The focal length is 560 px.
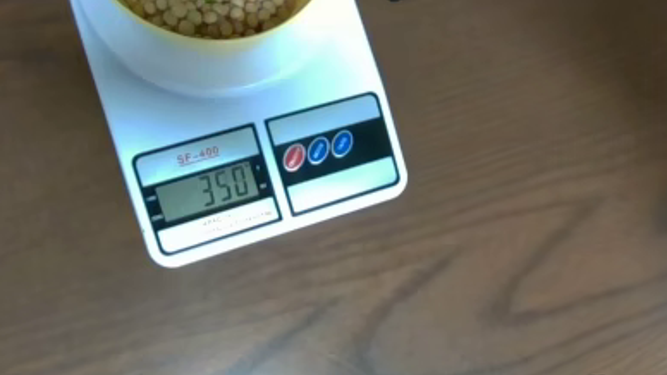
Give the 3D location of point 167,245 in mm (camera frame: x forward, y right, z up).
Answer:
(291, -88, -31)

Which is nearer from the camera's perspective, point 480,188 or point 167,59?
point 167,59

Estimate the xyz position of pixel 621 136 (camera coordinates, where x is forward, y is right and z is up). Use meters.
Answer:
(0.390, 0.196, 0.034)

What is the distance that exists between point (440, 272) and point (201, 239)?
146 mm

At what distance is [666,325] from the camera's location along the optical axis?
375 mm

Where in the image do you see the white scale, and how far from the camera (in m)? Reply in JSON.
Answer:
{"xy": [334, 67], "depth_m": 0.323}

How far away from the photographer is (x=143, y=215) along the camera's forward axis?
28.9 cm

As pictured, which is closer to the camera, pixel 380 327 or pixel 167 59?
pixel 167 59

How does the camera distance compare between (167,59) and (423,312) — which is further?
(423,312)

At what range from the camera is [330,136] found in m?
0.32

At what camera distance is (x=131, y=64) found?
0.28 meters

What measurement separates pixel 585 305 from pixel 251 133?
0.24m

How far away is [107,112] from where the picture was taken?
0.29 metres

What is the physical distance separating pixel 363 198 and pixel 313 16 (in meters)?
0.10

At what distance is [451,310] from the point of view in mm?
341

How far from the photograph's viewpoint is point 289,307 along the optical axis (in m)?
0.32

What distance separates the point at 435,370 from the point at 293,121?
0.17 m

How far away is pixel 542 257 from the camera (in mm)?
361
